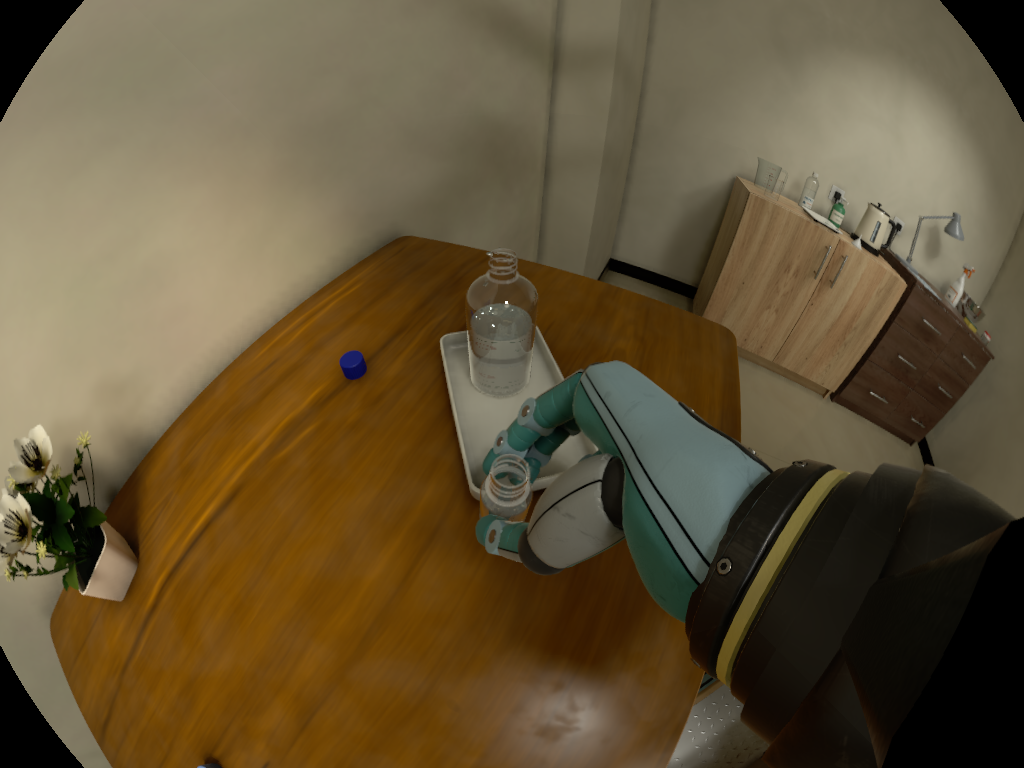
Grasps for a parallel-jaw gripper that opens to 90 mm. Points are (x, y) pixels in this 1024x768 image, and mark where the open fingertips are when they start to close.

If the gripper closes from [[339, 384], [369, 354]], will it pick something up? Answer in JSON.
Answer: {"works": true}

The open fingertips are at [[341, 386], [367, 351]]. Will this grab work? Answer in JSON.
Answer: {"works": true}

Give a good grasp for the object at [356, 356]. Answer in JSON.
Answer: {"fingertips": [[335, 377], [375, 360]]}

